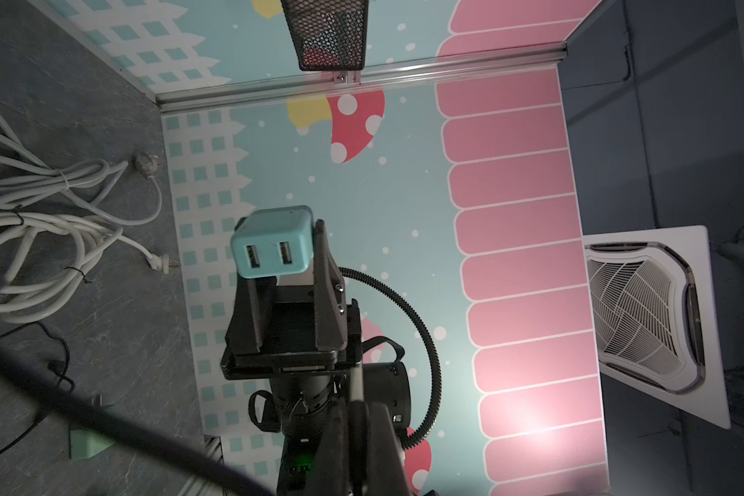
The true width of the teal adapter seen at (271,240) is 1.7 in.
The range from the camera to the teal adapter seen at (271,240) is 6.3 in.
